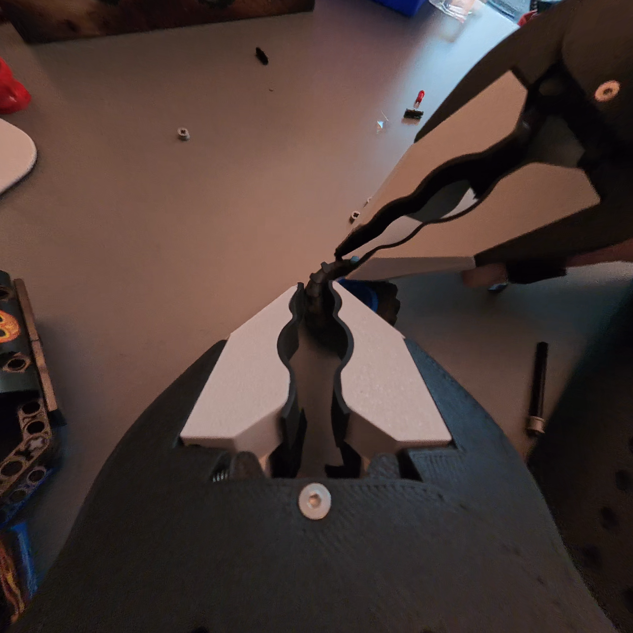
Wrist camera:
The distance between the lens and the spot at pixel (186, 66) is 9.0 inches.
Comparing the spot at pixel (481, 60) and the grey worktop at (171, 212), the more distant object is the grey worktop at (171, 212).
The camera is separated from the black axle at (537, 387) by 6.6 inches.
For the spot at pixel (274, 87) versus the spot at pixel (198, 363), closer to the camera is the spot at pixel (198, 363).
